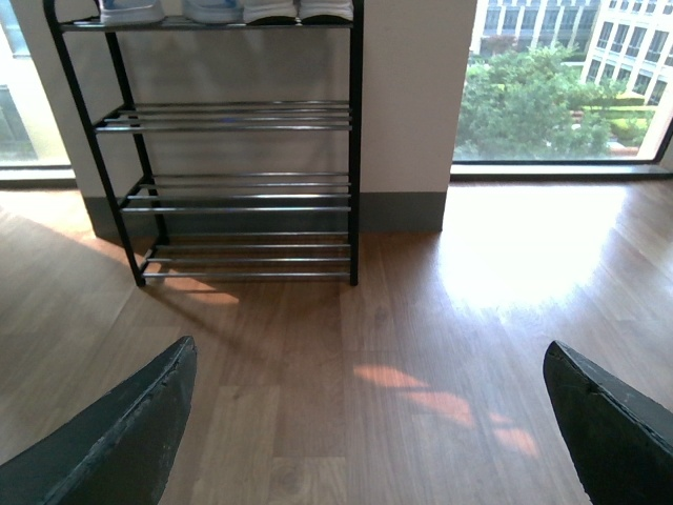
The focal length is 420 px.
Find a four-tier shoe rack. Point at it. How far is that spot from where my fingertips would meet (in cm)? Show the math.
Where the fingertips would meet: pixel (369, 351), depth ≈ 10.0 cm
Four-tier shoe rack: pixel (300, 253), depth ≈ 105.9 cm
Forward = object depth − fingertip depth = 105.9 − 10.0 = 95.9 cm
Right of the fingertips ≈ -10.0 cm
Down from the fingertips ≈ -3.4 cm
Straight-line distance = √(forward² + right² + down²) = √(95.9² + (-10.0)² + (-3.4)²) = 96.5 cm
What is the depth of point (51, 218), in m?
1.22
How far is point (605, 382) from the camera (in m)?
0.08
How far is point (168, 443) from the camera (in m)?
0.09
